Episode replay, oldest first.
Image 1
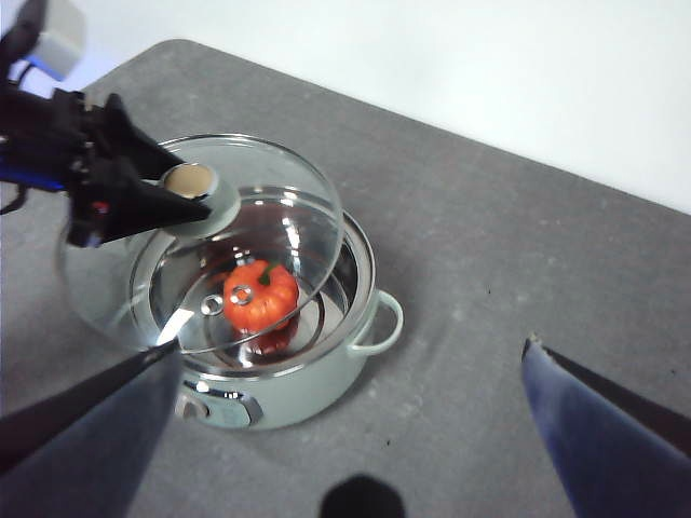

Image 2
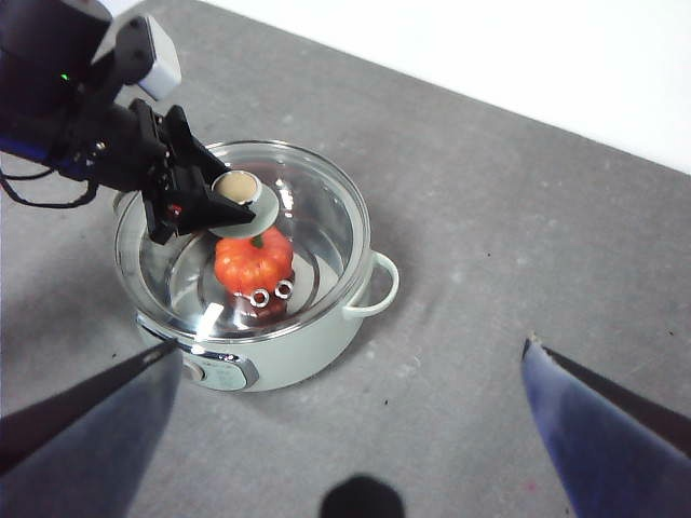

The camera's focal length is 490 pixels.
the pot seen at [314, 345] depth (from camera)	0.451 m
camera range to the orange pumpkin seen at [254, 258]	0.486 m
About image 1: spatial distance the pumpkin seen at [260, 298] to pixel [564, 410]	0.411 m
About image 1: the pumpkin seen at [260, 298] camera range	0.495 m
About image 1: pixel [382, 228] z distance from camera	0.698 m
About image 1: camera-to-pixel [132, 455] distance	0.103 m
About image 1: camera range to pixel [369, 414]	0.527 m
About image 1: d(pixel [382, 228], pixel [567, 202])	0.288 m
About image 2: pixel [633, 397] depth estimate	0.099 m
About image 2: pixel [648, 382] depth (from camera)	0.533 m
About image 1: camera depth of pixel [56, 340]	0.570 m
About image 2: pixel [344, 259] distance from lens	0.532 m
